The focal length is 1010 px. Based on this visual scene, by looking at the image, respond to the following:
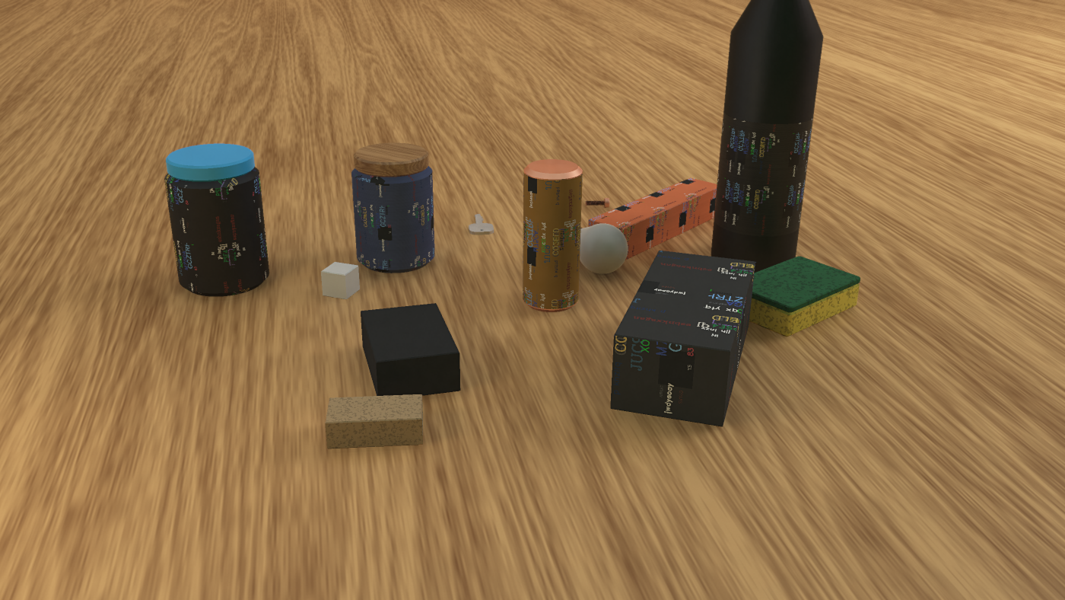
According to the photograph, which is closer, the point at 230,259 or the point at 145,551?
the point at 145,551

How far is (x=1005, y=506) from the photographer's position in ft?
2.210

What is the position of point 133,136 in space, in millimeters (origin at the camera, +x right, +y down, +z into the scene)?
(-586, -240, 1489)

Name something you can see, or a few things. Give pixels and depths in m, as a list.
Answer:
- box (683, 338): 0.753 m

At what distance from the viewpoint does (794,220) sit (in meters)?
1.029

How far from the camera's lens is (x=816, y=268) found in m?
0.972

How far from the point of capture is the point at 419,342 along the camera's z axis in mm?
807

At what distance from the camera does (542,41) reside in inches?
88.66

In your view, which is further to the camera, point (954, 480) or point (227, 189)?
point (227, 189)

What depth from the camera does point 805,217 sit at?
3.929 ft

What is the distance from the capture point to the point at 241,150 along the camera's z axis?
0.964m

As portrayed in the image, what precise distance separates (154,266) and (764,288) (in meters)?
0.608

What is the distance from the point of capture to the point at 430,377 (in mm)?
794

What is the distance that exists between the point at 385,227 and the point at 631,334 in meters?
0.341

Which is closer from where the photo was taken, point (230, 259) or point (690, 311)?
point (690, 311)

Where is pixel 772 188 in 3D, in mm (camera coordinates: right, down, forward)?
(237, -110, 1002)

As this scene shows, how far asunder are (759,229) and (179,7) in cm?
210.2

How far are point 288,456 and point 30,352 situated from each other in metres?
0.298
